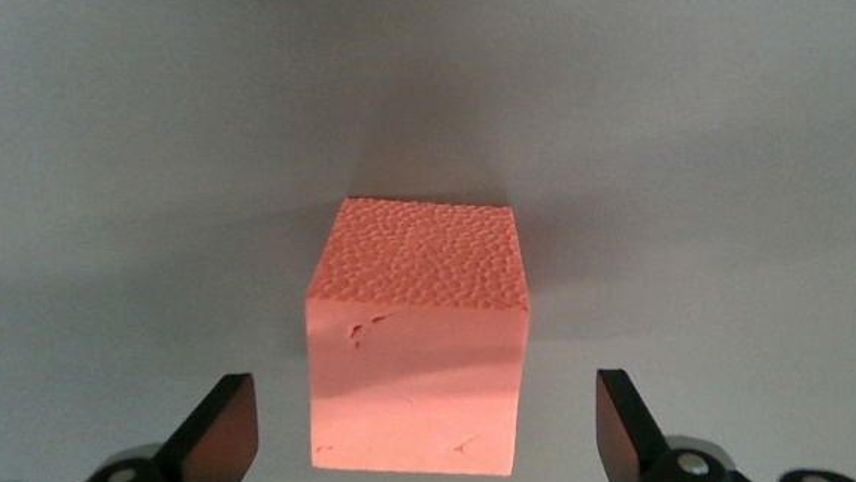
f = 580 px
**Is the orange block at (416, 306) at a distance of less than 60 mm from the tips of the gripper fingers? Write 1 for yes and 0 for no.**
1

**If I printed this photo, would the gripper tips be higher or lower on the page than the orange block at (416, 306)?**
lower

